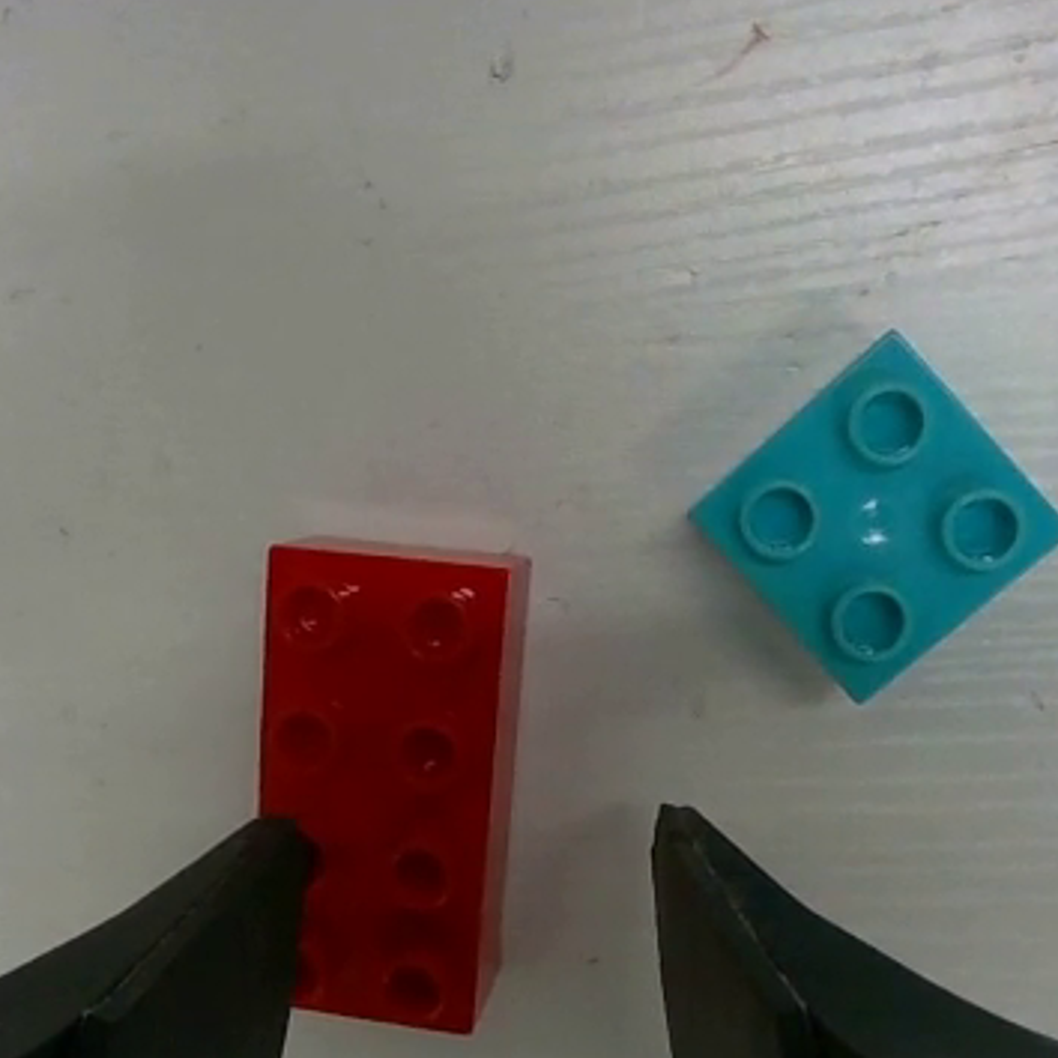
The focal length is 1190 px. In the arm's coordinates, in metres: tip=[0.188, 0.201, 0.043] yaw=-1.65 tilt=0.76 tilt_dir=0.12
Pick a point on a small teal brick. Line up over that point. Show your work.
Small teal brick: pixel (880, 518)
Where the gripper would land: (476, 835)
Error right in the picture ~ 0.049 m
Error up in the picture ~ 0.038 m
Picture right, in the arm's axes = (cos(yaw), sin(yaw)) = (cos(-1.65), sin(-1.65)) = (-0.079, -0.997)
Picture up, in the arm's axes = (-sin(yaw), cos(yaw)) = (0.997, -0.079)
Move = error right * picture right + error up * picture up = 0.049 * (-0.079, -0.997) + 0.038 * (0.997, -0.079) = (0.034, -0.052) m
New position = tip + move = (0.188, 0.201) + (0.034, -0.052) = (0.222, 0.149) m
Length of the move = sqrt(0.034**2 + (-0.052)**2) = 0.062 m
Already lined up (within 0.02 m)? 0.062 >= 0.02, so no
